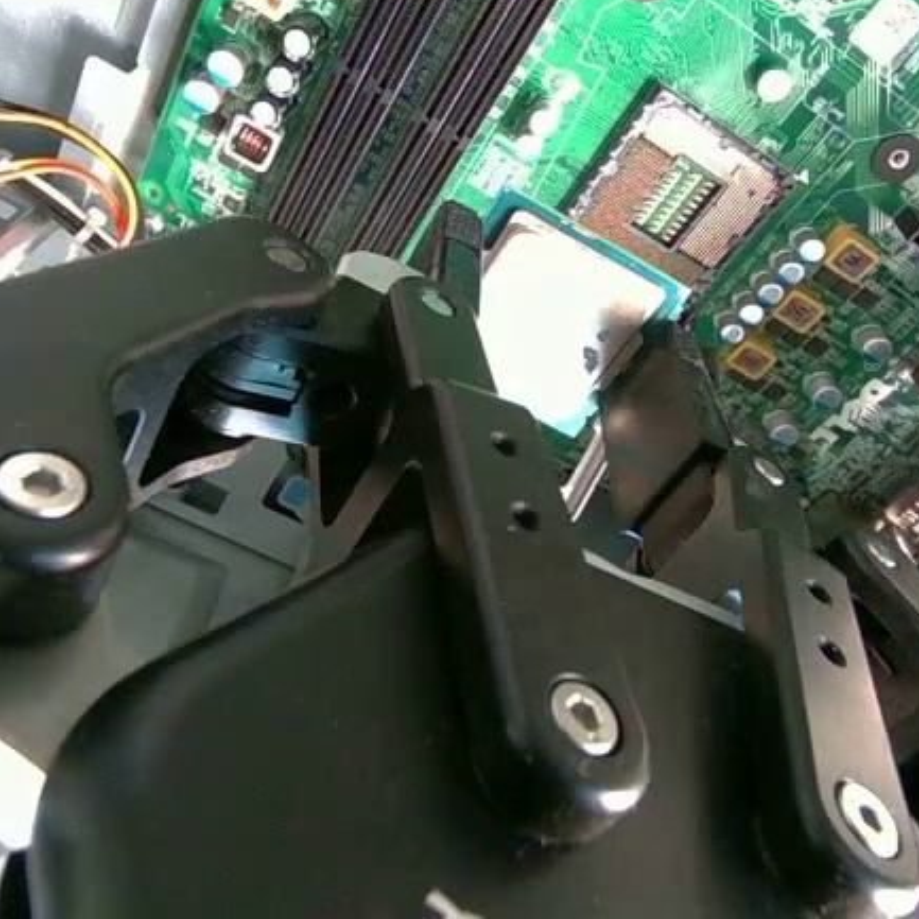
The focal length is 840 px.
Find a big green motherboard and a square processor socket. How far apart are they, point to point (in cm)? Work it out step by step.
Big green motherboard: pixel (862, 153), depth ≈ 19.9 cm
Square processor socket: pixel (680, 192), depth ≈ 20.7 cm
Difference in the image plane ≈ 4.3 cm
Depth difference = 20.7 - 19.9 = 0.8 cm
Straight-line distance = sqrt(difference in the image plane^2 + depth difference^2) = sqrt(4.3^2 + 0.8^2) = 4.4 cm
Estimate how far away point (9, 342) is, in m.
0.073
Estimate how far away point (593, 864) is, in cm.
6.3
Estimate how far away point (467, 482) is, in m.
0.081
